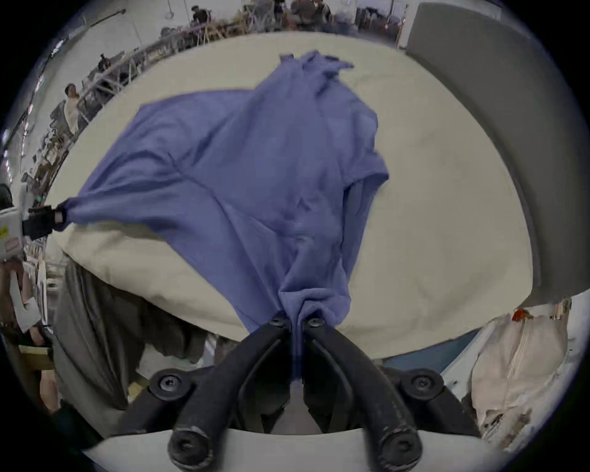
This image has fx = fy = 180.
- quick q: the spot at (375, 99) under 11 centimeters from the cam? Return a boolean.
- False
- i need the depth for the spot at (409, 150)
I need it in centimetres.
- About 20.0 centimeters.
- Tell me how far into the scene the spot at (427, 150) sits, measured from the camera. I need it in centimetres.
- Close to 20.0 centimeters.
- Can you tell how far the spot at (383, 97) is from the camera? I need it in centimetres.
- Its depth is about 25.2 centimeters.
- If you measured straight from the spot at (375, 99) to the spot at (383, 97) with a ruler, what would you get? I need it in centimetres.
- Looks like 3.5 centimeters.
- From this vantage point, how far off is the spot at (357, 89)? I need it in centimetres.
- Looks like 25.6 centimeters.
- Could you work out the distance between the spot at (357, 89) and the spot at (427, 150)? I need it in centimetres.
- Roughly 18.7 centimeters in a straight line.
